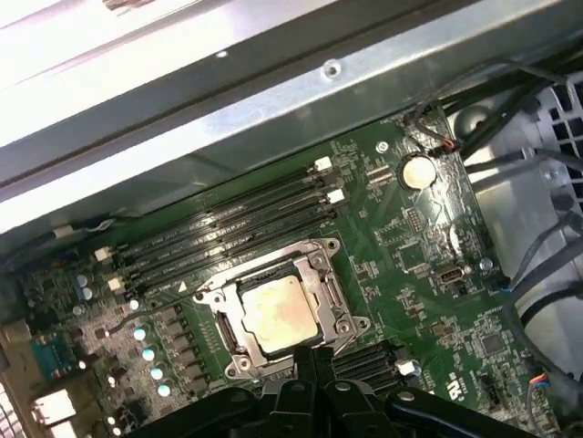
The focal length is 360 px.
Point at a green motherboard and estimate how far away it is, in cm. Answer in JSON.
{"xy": [375, 198], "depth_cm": 23.1}
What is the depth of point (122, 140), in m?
0.085
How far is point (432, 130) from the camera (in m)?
0.226
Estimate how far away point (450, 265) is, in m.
0.228
